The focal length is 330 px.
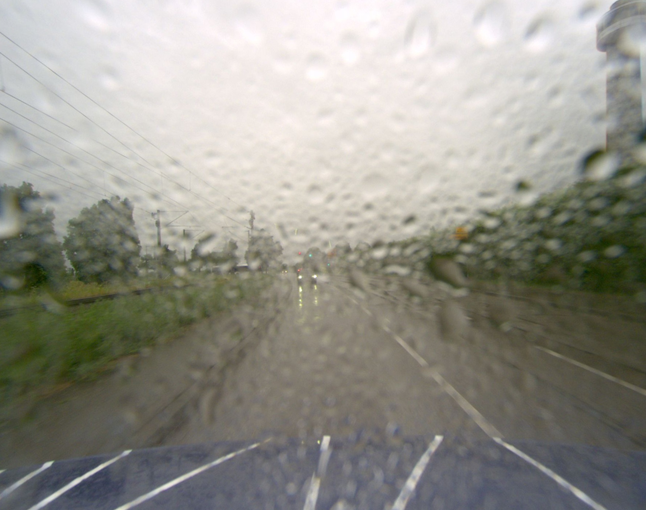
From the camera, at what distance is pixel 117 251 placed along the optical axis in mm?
32393

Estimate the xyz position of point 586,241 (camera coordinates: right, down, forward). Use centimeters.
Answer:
(907, -45, 1130)

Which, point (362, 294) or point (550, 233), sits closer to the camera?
point (550, 233)

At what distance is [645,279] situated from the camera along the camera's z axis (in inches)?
372

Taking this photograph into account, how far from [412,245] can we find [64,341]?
99.6 ft

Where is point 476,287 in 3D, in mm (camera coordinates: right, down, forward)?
(8396, 1806, 17869)

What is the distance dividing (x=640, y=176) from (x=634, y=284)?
3.20 meters

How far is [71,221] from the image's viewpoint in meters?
32.3

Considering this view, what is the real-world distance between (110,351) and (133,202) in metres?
35.5

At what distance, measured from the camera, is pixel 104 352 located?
5083 millimetres

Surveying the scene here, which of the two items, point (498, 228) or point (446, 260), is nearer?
point (498, 228)

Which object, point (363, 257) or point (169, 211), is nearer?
point (169, 211)

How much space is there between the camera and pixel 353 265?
62.3 metres

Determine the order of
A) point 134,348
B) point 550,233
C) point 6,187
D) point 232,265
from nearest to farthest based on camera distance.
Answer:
1. point 134,348
2. point 550,233
3. point 6,187
4. point 232,265

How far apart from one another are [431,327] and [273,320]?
4.58 meters

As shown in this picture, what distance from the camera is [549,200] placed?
45.0 ft

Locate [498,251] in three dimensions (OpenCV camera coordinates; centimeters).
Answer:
(963, -17, 1807)

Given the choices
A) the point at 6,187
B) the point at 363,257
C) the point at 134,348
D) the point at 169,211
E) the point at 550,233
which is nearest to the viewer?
the point at 134,348

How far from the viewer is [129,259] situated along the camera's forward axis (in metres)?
33.3

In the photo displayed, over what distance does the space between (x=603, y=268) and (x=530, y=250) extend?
4.06m

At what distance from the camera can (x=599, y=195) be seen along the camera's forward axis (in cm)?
1041

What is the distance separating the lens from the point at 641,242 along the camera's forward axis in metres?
9.55

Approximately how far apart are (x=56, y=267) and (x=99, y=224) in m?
10.3
